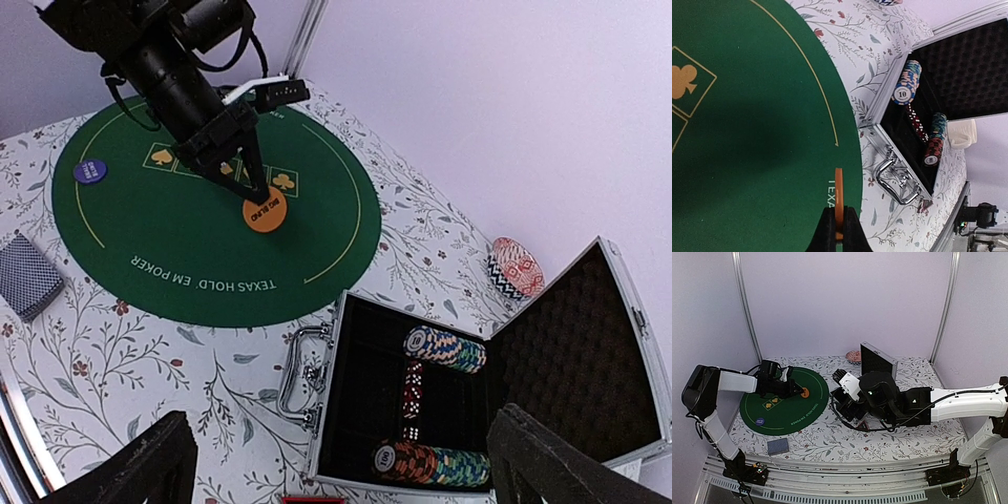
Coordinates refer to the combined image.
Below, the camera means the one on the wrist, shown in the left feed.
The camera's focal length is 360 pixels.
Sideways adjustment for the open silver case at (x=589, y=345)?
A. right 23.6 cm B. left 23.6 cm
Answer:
A
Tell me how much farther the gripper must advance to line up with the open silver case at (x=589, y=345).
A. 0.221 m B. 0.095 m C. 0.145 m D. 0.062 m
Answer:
C
